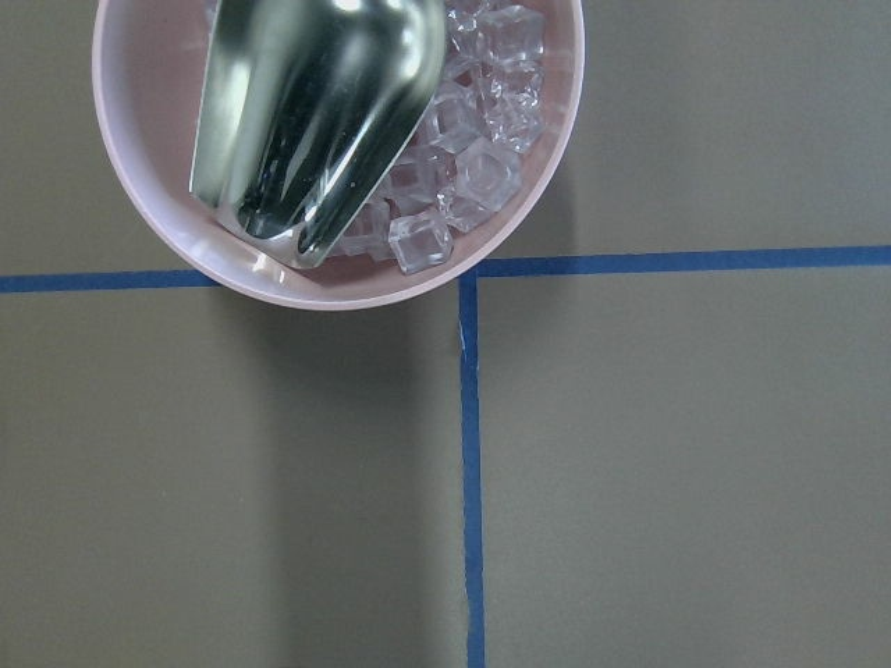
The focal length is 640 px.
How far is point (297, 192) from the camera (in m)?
0.29
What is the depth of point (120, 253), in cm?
37.1
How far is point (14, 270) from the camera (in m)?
0.38
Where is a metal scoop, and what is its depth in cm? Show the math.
Location: (300, 117)
Edges: (200, 110), (410, 139)
Apparent span = √((410 − 200)² + (139 − 110)²) = 212 px
Real span ≈ 9.4 cm
Depth = focal length × real span / apparent span = 640 × 9.4 / 212 = 28.4 cm
